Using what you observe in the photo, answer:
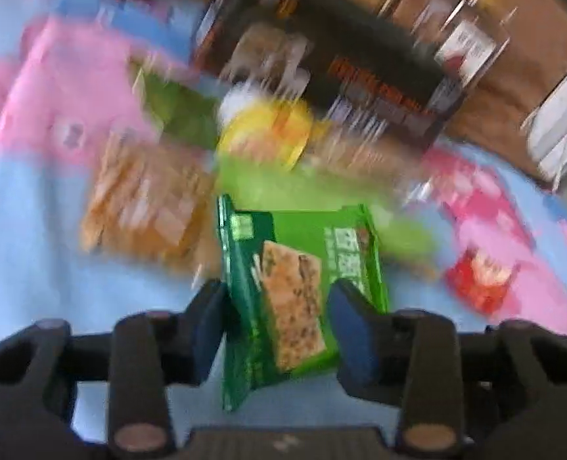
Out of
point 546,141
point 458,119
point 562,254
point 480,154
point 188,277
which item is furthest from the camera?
point 546,141

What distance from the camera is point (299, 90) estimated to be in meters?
0.333

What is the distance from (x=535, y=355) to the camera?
81mm

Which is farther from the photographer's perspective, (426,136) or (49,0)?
(426,136)

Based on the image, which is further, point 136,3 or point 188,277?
point 136,3

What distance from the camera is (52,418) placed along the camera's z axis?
2.53 inches

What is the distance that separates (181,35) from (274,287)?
0.267m

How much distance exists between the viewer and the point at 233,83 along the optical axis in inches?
12.73

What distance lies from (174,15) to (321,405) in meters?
0.320

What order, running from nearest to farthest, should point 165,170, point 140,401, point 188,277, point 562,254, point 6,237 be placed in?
point 140,401
point 6,237
point 188,277
point 165,170
point 562,254

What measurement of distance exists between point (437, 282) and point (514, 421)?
246mm

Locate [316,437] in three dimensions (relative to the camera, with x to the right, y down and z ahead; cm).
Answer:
(0.5, 3.0, 6.5)

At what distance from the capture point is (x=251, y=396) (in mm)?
175

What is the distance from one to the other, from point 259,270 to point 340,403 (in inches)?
3.30

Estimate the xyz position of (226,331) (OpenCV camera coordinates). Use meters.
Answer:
(-0.017, 0.030, 0.143)

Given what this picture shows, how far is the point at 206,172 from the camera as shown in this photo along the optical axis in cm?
22.9

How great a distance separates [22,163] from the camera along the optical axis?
18.0cm

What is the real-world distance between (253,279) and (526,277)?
330 millimetres

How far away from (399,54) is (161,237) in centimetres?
22.8

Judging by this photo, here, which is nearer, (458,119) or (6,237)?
(6,237)

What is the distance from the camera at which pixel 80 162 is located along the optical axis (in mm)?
201

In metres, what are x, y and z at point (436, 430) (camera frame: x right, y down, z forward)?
(0.022, 0.030, 0.065)

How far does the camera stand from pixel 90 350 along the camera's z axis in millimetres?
90
